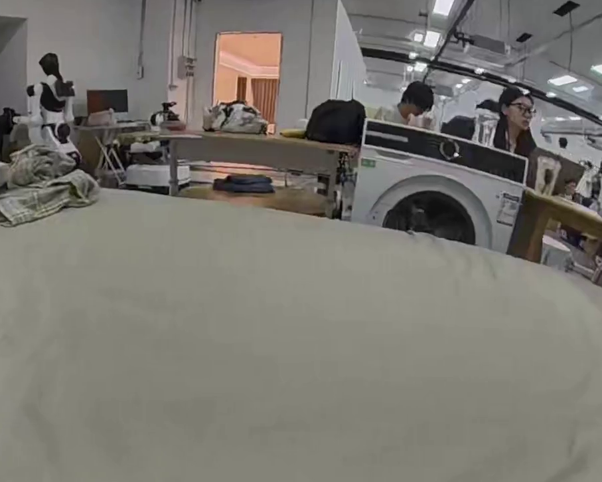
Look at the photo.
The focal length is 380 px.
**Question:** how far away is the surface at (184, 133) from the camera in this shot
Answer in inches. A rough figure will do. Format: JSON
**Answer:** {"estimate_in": 60}

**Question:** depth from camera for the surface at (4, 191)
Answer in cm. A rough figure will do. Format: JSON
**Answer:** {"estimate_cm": 79}

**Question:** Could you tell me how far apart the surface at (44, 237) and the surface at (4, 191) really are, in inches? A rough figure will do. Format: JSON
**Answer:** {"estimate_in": 15}

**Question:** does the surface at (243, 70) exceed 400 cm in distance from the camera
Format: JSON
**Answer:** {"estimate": true}

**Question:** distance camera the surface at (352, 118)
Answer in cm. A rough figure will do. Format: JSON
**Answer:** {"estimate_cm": 150}

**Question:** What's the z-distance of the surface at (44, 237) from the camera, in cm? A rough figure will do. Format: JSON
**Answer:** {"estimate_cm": 58}

